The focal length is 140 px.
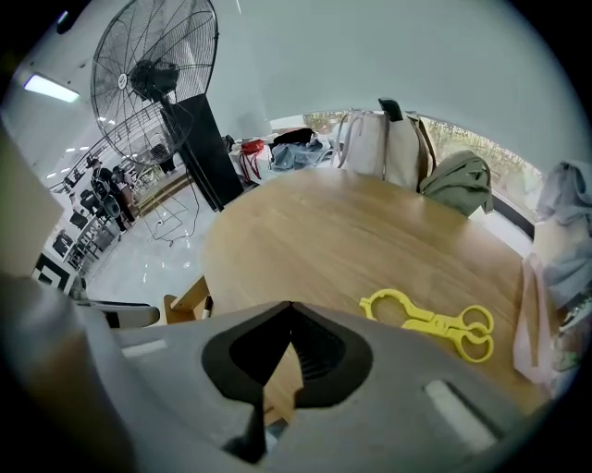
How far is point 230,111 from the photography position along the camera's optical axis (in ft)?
4.092

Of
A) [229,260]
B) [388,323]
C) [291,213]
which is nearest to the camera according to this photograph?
[388,323]

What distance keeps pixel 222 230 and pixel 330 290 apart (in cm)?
29.2

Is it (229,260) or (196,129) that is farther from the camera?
(196,129)

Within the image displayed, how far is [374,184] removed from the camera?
1.131 ft

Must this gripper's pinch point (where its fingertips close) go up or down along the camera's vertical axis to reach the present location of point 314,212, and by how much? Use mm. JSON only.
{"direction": "up", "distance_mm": 99}

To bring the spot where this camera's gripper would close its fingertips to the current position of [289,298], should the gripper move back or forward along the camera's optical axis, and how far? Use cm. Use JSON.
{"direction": "forward", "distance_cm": 8.3}

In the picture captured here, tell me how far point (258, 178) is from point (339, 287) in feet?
3.913

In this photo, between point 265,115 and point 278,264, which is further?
point 265,115

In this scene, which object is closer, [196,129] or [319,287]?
[319,287]

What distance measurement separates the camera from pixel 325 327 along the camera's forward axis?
6.8 centimetres

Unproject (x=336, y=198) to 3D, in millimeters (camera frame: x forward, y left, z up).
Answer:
(331, -109, 85)

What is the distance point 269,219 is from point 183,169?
372.5 cm

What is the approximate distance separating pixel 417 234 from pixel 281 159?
0.691m

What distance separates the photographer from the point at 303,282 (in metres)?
0.203

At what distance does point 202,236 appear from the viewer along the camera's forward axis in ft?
3.692

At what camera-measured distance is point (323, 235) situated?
25.8cm

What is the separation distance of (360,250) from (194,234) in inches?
56.02

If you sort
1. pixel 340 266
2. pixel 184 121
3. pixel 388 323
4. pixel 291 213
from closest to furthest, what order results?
pixel 388 323 < pixel 340 266 < pixel 291 213 < pixel 184 121

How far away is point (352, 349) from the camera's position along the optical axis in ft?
0.158

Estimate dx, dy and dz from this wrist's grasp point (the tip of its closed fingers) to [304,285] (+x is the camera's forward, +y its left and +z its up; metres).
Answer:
(0.093, -0.026, -0.026)

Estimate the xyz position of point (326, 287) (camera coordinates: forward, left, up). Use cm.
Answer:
(18.9, -4.9, -8.0)

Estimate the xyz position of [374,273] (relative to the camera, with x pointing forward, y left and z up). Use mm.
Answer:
(185, -122, -62)

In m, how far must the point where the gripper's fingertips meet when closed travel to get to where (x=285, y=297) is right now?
0.096

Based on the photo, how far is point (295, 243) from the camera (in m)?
0.259

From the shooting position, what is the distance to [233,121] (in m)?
1.346

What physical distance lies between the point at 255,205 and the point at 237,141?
1790 mm
